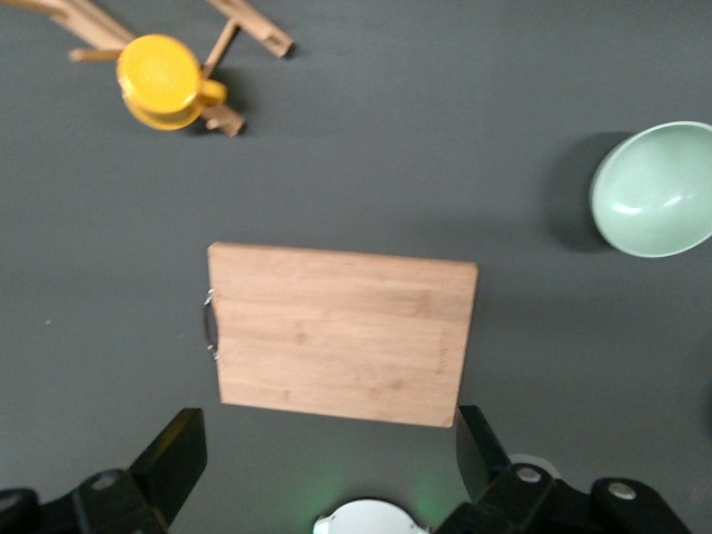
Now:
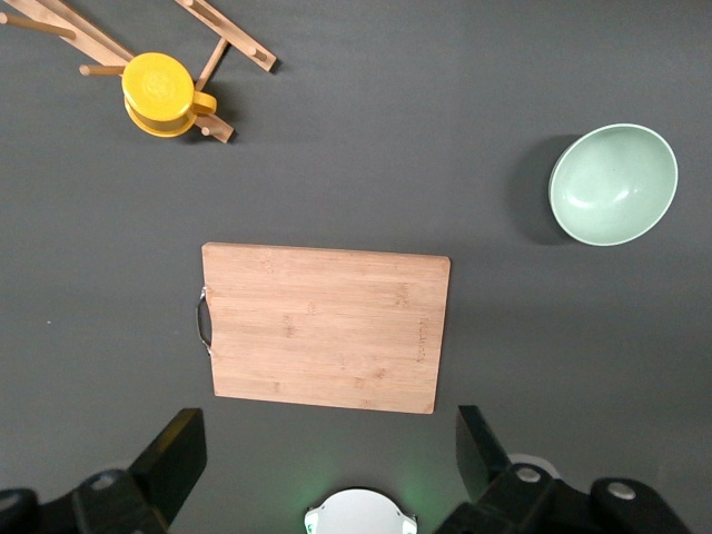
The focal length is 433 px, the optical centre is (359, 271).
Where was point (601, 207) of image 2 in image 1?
[648, 213]
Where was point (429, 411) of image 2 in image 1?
[449, 424]
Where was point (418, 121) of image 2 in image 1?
[448, 115]
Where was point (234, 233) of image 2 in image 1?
[243, 233]
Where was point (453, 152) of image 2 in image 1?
[485, 150]
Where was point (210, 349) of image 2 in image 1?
[217, 355]
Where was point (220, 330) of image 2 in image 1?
[228, 336]
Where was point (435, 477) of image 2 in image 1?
[451, 491]
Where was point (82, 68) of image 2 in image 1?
[75, 52]
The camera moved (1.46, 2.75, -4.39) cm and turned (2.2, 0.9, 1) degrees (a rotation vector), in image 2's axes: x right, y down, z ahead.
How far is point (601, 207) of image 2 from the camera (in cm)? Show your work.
In image 1: (648, 213)
Lens distortion: small
With the camera's turn undone = (648, 213) rotated by (-2.2, -0.9, -1) degrees = (636, 225)
Parallax in x = 636 − 601 = 35 px
Pixels from centre = 636 − 359 = 277 px
Depth = (focal length × move right − pixels from centre × move ahead) / parallax = (433 × 1.46 − 277 × (-4.39)) / 35 = (632.18 − (-1216.03)) / 35 = 1848.21 / 35 = 52.8 cm
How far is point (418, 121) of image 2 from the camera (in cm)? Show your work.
In image 1: (448, 115)
Lens distortion: small
With the camera's turn undone = (448, 115) rotated by (-2.2, -0.9, -1) degrees = (437, 133)
Parallax in x = 437 − 418 = 19 px
Pixels from centre = 437 − 359 = 78 px
Depth = (focal length × move right − pixels from centre × move ahead) / parallax = (433 × 1.46 − 78 × (-4.39)) / 19 = (632.18 − (-342.42)) / 19 = 974.6 / 19 = 51.3 cm
